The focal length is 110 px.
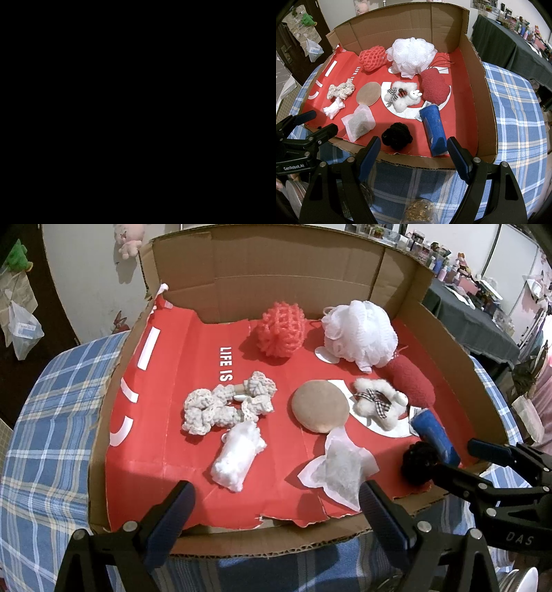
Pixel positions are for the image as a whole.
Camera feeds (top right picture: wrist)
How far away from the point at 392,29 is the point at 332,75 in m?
0.20

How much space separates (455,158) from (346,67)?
1.096 feet

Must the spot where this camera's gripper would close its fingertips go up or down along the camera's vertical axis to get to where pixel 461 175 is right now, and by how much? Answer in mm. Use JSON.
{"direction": "down", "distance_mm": 17}

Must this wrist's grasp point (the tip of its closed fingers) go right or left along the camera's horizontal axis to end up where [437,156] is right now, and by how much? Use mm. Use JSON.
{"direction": "right", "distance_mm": 33}

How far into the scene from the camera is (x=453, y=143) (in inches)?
3.66

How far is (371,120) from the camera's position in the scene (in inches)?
6.51

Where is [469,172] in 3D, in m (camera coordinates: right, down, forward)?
(0.042, 0.046, 0.060)

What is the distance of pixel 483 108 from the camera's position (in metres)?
0.11

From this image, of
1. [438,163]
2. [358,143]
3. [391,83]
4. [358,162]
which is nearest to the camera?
[358,162]

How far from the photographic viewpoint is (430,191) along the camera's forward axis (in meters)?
0.12

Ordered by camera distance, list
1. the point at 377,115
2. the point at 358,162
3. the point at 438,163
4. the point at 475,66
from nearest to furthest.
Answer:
the point at 358,162
the point at 438,163
the point at 475,66
the point at 377,115

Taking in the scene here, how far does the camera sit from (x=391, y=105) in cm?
18.6

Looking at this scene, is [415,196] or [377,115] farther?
[377,115]

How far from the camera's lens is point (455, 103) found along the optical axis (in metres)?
0.18

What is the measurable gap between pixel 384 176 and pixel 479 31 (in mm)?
1178

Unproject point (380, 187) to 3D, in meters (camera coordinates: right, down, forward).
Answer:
(-0.050, 0.119, 0.126)

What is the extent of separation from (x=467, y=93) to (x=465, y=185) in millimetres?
148

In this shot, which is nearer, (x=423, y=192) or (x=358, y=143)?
(x=423, y=192)

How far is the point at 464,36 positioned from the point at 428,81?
131mm

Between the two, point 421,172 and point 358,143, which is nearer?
point 421,172

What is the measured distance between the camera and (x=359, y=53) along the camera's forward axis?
0.895 ft

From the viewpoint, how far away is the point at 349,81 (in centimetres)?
19.2

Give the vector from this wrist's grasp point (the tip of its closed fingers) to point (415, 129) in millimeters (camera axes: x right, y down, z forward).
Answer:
(3, -7, 33)

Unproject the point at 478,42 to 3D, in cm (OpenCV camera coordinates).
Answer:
(61.9, -64.0, 70.9)

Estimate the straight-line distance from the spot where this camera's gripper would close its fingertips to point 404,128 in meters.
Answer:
0.02

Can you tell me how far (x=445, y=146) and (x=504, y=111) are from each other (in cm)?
15.3

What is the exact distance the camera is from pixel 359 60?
19.3cm
